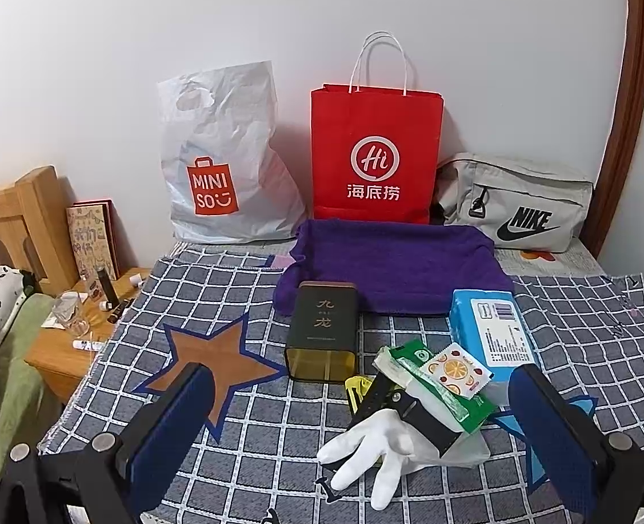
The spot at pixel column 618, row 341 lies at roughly 40.4 cm from the camera.
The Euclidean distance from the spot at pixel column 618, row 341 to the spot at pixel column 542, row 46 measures 60.9 cm.
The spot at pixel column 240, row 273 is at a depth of 58.0 cm.
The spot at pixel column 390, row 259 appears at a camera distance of 61.1 cm.
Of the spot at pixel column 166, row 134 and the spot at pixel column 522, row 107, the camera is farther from the spot at pixel column 522, row 107.
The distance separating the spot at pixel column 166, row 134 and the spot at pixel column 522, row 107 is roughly 71.5 cm.
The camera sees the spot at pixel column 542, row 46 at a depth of 53.3 cm.
